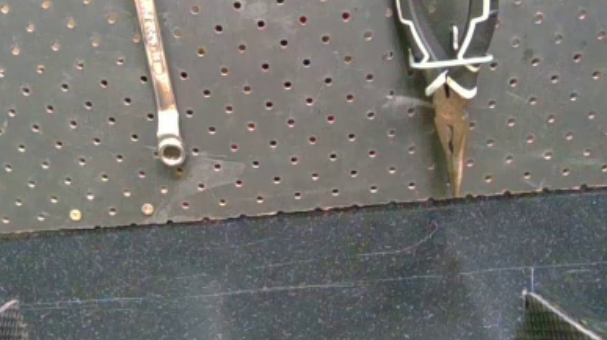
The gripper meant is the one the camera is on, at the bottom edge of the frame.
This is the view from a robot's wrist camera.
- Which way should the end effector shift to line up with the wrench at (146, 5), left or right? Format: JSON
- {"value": "left"}
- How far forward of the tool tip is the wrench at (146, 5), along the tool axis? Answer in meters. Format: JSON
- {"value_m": 0.225}
